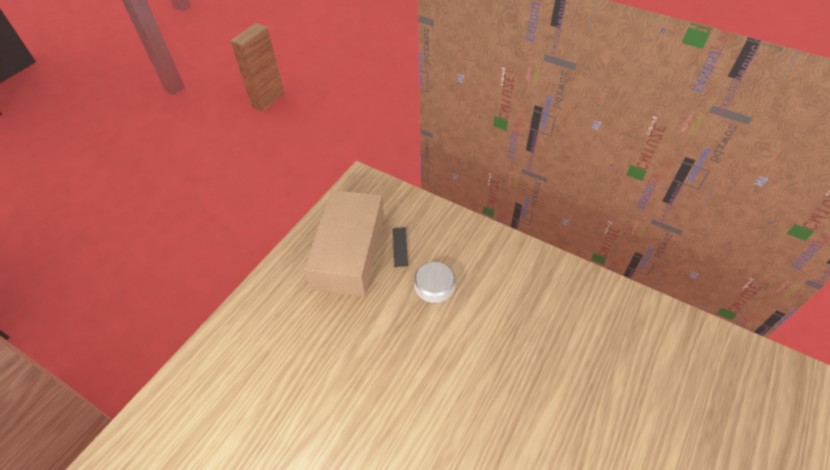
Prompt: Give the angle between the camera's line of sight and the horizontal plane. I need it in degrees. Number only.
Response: 52

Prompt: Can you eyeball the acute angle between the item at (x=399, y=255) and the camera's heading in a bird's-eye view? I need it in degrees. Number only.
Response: 2

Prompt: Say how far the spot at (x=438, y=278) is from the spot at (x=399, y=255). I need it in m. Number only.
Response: 0.116

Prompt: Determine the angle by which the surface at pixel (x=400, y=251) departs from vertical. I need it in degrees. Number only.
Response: 90

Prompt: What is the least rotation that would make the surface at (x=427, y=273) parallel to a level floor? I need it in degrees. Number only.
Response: 0

